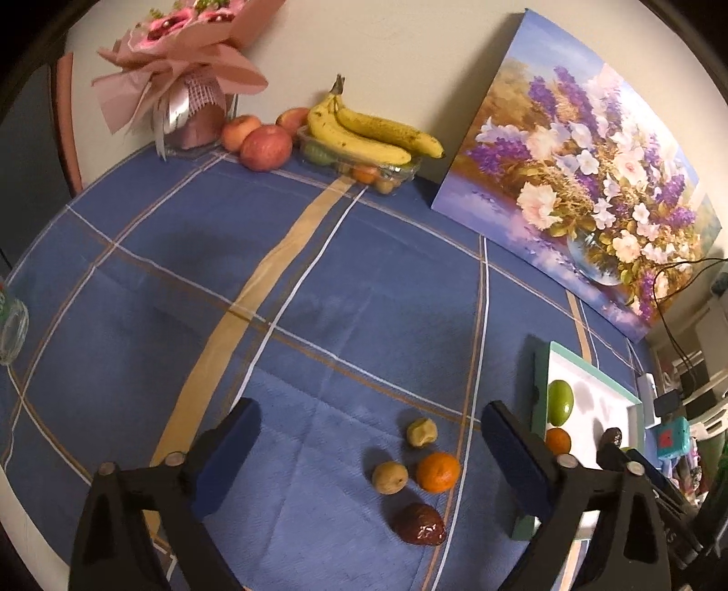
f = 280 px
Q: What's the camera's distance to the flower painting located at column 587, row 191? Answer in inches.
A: 11.9 in.
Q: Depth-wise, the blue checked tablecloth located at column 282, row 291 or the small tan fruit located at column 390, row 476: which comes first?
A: The small tan fruit.
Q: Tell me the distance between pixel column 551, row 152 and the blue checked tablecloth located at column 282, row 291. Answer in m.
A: 0.412 m.
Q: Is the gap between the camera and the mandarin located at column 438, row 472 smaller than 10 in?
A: Yes.
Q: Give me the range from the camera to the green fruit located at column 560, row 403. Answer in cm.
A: 24.0 cm.
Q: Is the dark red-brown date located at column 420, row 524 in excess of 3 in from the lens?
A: Yes.
